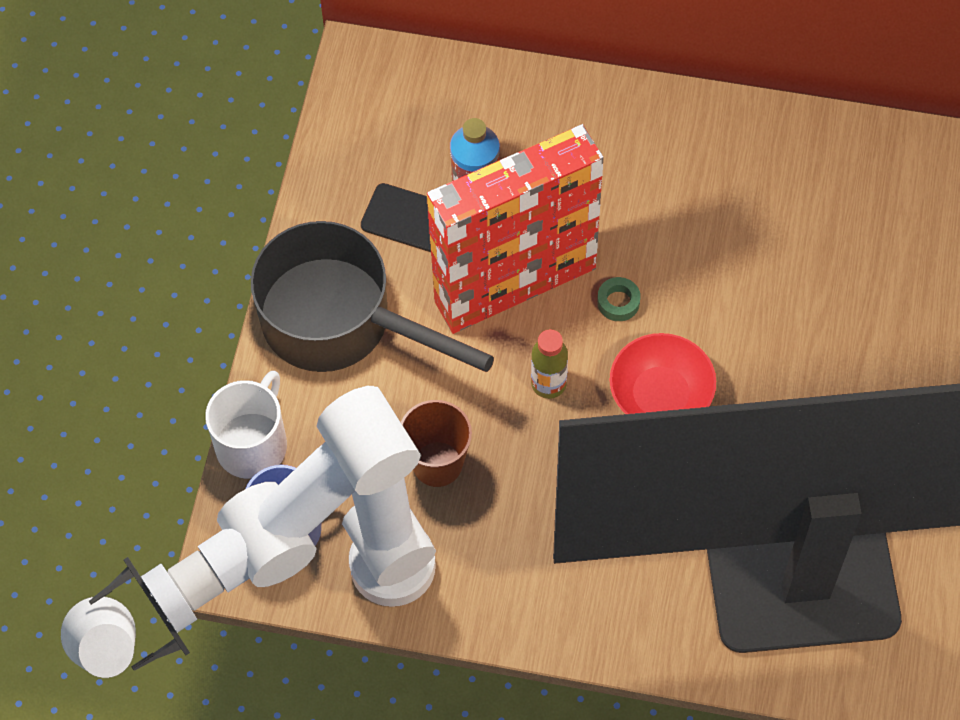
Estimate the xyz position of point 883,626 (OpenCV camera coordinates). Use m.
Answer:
(0.483, 0.319, 2.640)

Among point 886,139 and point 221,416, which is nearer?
point 221,416

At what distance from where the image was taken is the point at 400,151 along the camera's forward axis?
116.36 inches

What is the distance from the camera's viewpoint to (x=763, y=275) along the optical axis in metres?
2.865

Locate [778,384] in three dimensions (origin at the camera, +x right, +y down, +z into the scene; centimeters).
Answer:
(37.9, 3.1, 279.5)

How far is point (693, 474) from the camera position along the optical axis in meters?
2.338

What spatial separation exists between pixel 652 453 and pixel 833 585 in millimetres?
447

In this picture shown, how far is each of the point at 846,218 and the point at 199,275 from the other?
54.67 inches

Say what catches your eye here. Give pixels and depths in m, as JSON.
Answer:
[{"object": "pot", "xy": [333, 300], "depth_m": 2.852}, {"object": "box", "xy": [515, 228], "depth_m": 2.669}]

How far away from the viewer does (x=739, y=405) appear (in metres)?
2.204

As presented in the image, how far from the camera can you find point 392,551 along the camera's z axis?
2.555 m

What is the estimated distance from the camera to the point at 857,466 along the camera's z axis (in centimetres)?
236.1

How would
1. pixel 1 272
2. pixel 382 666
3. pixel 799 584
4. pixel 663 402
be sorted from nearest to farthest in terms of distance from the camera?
1. pixel 799 584
2. pixel 663 402
3. pixel 382 666
4. pixel 1 272

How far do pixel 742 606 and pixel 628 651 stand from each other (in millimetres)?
148

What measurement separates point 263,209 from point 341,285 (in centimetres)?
111.6

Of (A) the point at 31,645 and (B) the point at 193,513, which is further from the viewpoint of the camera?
(A) the point at 31,645

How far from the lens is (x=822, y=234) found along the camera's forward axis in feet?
9.483

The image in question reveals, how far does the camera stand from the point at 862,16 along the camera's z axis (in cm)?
283.6
